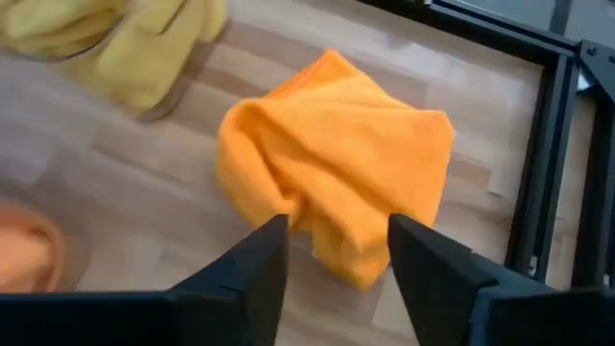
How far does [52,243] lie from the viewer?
8.03 inches

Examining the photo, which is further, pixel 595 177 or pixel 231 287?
pixel 595 177

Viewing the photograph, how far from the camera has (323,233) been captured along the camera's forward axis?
221 mm

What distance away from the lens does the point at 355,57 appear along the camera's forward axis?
29.0cm

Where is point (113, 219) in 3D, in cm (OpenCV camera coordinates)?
(-15.4, 3.6, 24.3)

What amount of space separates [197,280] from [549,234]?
280 mm

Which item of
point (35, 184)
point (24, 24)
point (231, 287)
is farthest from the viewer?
point (35, 184)

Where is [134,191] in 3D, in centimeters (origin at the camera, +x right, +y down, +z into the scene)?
(-14.1, 1.4, 25.0)

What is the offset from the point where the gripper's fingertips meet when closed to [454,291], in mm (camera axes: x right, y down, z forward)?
(20, 7, -43)

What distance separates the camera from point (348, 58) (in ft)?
0.950

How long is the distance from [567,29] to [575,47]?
0.026m

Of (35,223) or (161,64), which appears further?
(161,64)

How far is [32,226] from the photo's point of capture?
196 millimetres

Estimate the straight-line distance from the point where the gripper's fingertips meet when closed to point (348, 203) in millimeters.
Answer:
110

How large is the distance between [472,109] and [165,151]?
0.892ft

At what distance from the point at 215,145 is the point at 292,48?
0.378 feet

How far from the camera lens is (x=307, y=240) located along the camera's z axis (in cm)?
24.6

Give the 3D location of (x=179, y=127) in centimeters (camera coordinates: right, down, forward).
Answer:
(-11.1, -4.0, 26.5)

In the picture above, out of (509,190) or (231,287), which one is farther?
(509,190)

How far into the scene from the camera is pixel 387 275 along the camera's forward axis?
0.242 meters

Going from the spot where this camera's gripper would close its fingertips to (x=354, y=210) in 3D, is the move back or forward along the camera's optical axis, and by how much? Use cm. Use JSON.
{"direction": "forward", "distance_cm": 10.7}

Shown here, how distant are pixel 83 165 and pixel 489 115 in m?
0.353

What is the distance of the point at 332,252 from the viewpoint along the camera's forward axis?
22.2cm

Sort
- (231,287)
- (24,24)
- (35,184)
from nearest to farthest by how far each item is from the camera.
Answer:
(231,287)
(24,24)
(35,184)

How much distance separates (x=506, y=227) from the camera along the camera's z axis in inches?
10.12

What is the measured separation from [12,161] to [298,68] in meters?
0.250

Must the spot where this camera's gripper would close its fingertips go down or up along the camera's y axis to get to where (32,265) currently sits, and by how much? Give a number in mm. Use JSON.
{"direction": "down", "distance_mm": 37}
